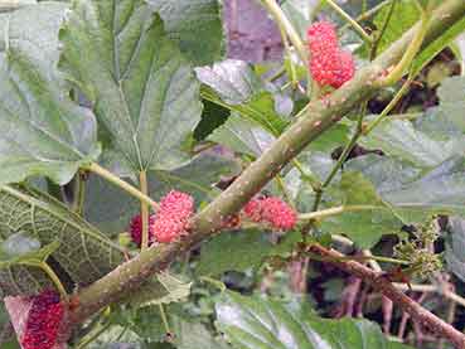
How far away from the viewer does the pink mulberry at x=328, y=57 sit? about 323 mm
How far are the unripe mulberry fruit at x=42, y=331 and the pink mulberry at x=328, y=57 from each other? about 121 mm
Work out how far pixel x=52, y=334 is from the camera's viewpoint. about 352 mm
